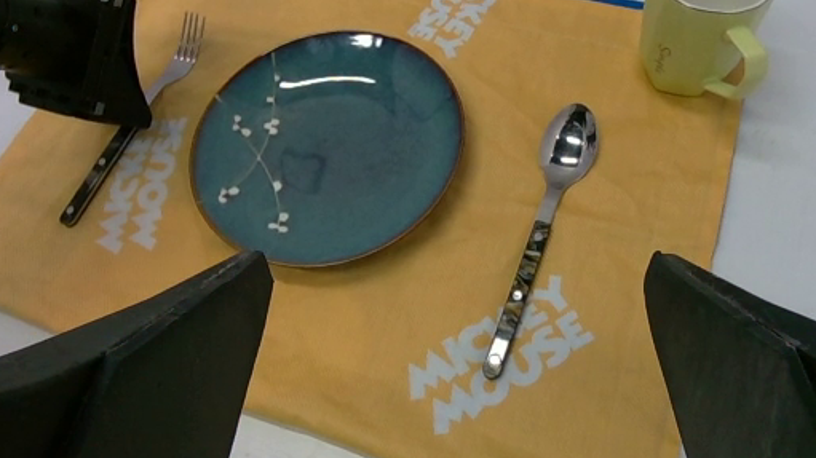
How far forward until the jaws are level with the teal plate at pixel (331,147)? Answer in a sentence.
Along where the gripper points, the separation between its tips and the teal plate at pixel (331,147) is 26.2 cm.

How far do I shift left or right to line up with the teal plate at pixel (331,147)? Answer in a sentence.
Seen from the wrist camera, the teal plate at pixel (331,147) is offset from the fingertips by 9.8 cm to the left.

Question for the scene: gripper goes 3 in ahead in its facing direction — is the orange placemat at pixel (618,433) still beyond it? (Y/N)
N.

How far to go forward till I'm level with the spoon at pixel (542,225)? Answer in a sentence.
In the gripper's forward direction, the gap from the tips to the spoon at pixel (542,225) measures 18.6 cm.

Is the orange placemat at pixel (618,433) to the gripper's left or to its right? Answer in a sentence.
To center on the orange placemat at pixel (618,433), the arm must translate right.

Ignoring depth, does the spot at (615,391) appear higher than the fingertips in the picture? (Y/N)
N.

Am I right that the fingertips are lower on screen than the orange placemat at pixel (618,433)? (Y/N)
N.

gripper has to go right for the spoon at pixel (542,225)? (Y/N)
Y.

